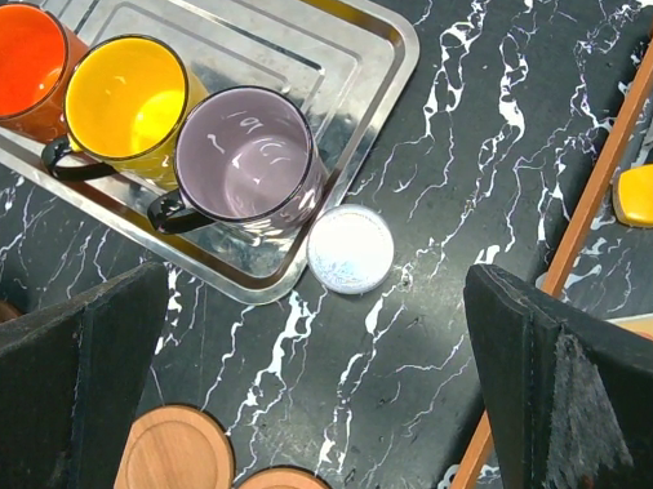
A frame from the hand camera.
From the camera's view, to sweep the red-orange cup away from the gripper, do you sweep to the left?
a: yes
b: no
a
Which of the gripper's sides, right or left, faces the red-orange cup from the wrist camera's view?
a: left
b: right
a
